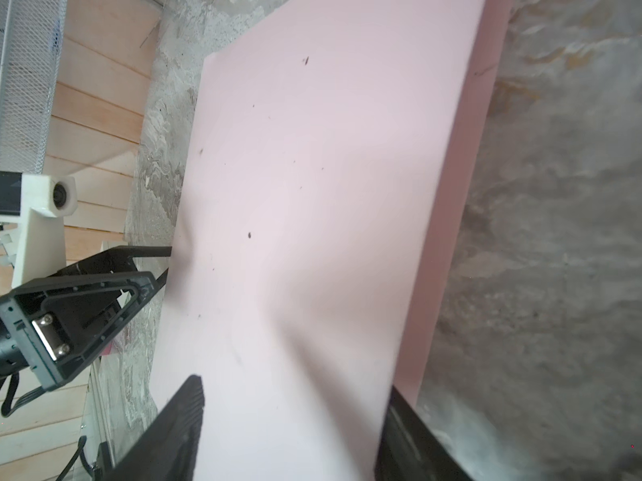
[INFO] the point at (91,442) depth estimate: 0.469 m.
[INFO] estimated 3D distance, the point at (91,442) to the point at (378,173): 0.720 m.
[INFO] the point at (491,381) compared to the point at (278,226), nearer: The point at (491,381).
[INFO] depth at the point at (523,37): 0.107 m.
